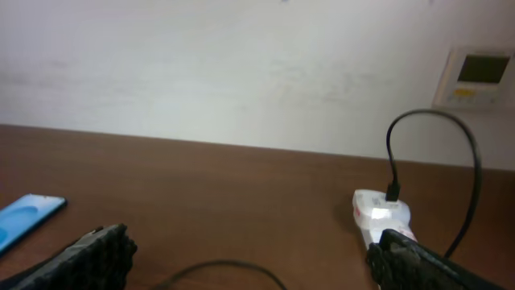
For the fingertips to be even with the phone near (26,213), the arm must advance 23.1 centimetres.
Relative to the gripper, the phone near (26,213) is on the left.
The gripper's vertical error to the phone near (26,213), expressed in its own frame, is 18.1 centimetres down.
